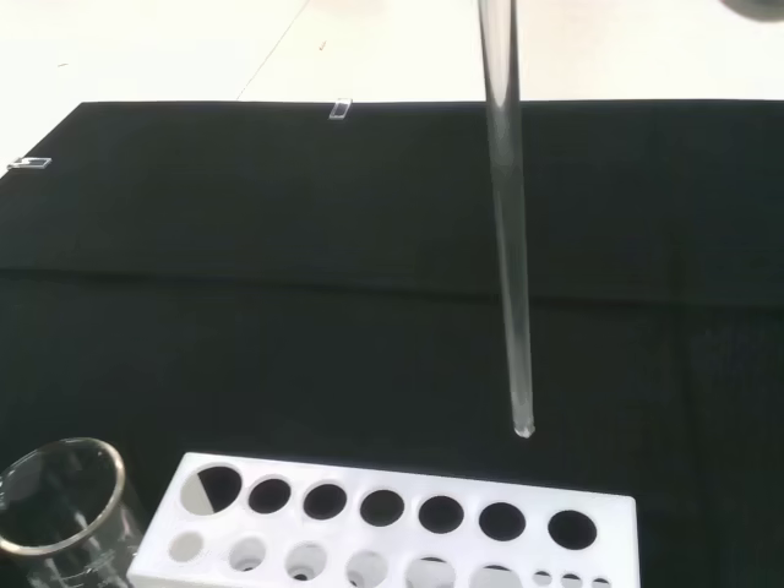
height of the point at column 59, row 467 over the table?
8.7 centimetres.
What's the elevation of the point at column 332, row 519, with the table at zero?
9.0 centimetres.
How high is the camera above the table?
39.2 centimetres.
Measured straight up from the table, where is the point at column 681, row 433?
0.0 centimetres.
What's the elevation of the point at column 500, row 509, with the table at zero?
8.8 centimetres.
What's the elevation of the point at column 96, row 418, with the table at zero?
0.0 centimetres.
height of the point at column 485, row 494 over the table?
8.9 centimetres.
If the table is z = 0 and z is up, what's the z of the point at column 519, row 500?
9.0 centimetres.
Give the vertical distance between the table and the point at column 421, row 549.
9.0 centimetres.
